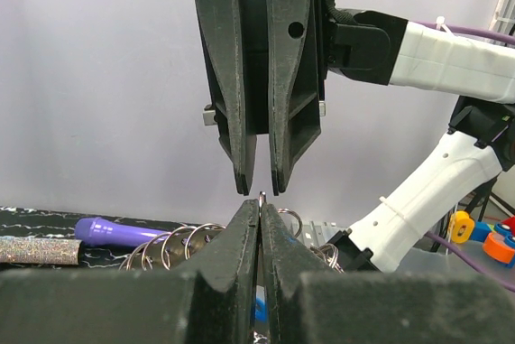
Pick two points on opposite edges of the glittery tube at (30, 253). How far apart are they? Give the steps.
Physical span: about 3.9 cm
Endpoints: (30, 263), (31, 238)
Span in the image = sqrt((31 - 30)^2 + (263 - 238)^2) = 25 px
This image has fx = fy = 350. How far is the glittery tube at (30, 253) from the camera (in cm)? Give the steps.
Depth = focal length * physical span / span in the image = 350 * 3.9 / 25 = 54.6 cm
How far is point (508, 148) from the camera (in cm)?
39.6
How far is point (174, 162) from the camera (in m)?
0.685
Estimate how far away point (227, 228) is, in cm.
10.8
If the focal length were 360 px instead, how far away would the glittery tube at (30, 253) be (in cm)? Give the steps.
Depth = focal length * physical span / span in the image = 360 * 3.9 / 25 = 56.2 cm
